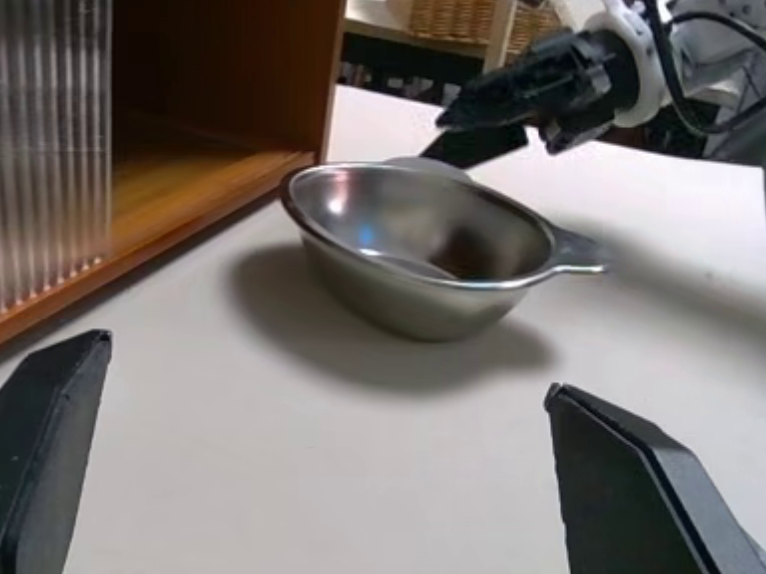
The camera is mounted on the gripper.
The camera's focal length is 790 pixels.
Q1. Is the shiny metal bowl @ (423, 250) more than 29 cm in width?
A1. no

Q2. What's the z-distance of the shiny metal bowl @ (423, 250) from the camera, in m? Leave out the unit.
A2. 0.416

